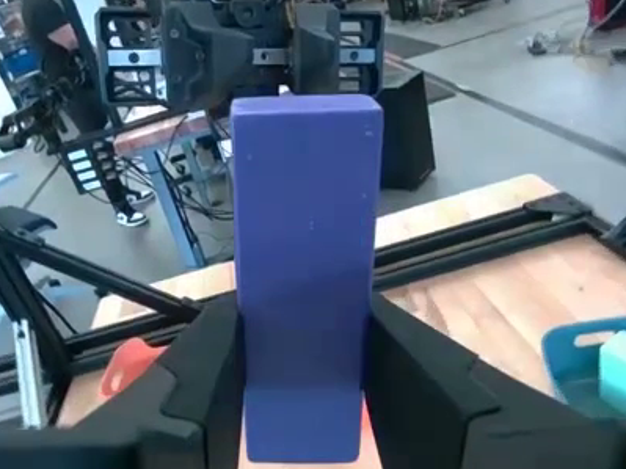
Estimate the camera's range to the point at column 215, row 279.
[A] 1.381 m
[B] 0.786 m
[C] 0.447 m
B
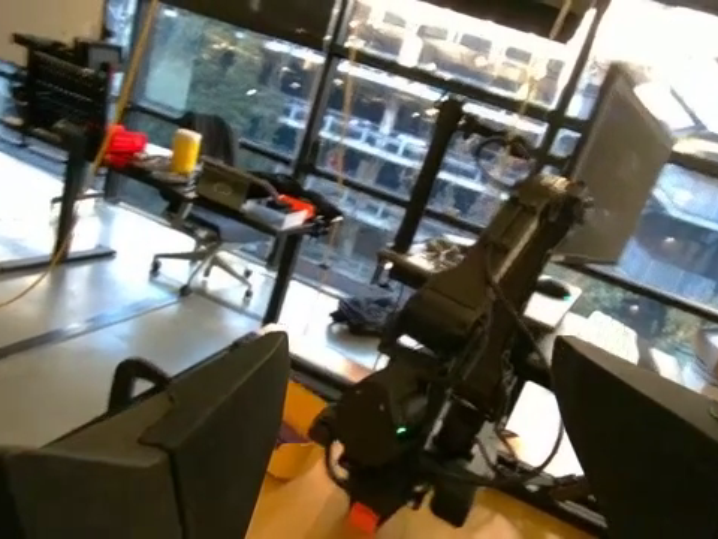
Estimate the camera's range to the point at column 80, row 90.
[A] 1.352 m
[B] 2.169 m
B
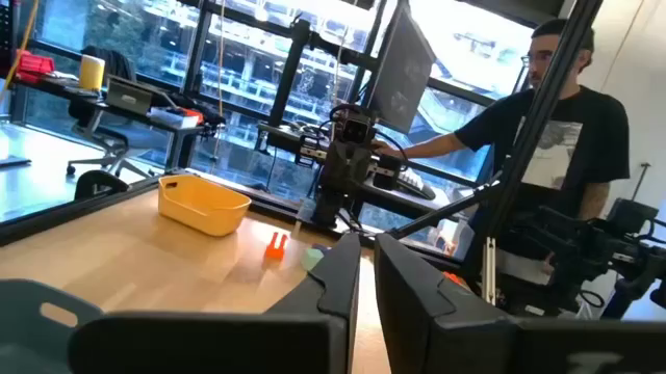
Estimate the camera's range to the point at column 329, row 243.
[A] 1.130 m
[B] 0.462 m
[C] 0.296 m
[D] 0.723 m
D
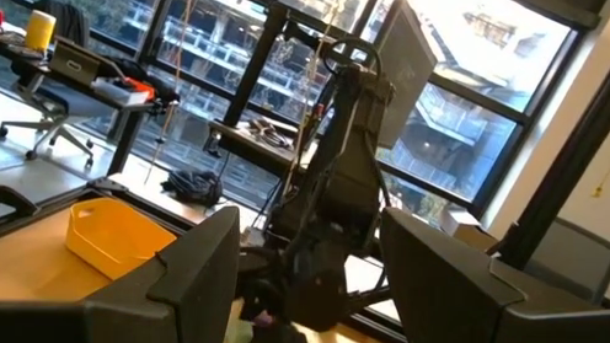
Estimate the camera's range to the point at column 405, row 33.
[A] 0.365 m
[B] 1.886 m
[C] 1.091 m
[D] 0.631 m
C
